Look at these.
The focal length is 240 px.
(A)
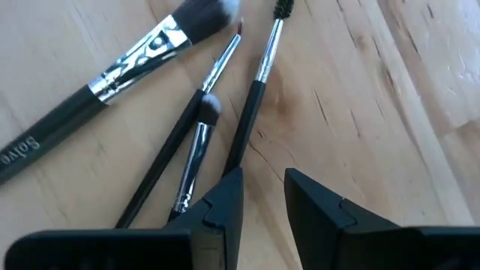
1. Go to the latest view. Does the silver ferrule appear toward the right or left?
left
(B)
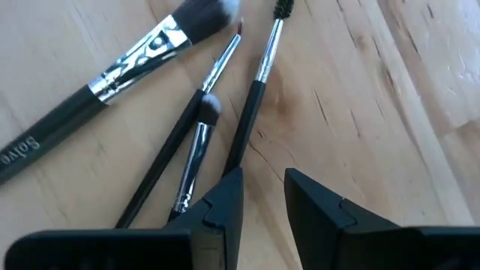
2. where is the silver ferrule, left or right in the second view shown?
left
